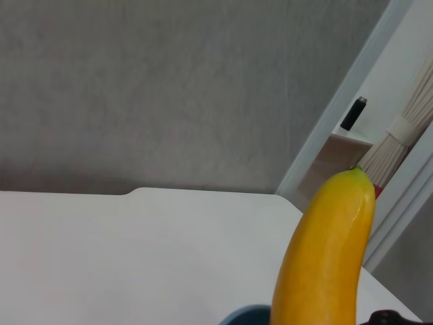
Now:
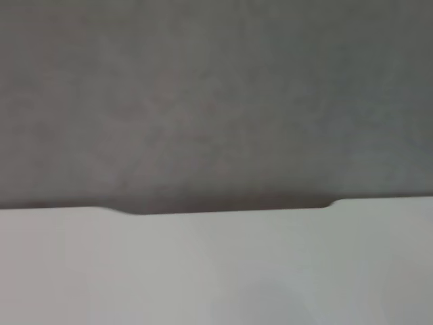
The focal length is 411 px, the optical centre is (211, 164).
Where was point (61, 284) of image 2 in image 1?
out of view
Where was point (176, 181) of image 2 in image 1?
out of view
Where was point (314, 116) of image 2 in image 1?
[121, 83]
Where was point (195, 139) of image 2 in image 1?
out of view
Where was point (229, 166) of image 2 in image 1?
[9, 126]
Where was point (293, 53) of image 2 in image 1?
[92, 0]
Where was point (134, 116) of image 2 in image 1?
out of view
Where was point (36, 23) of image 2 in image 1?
out of view
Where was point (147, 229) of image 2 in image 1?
out of view
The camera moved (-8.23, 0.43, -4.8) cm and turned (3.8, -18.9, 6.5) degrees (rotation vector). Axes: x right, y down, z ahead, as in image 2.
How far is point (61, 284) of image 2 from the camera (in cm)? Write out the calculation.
Same point in image 1: out of view, so can't triangulate
Estimated depth ≈ 37.7 cm
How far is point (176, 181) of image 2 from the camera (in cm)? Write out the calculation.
Same point in image 1: out of view, so can't triangulate
Estimated depth ≈ 51.4 cm
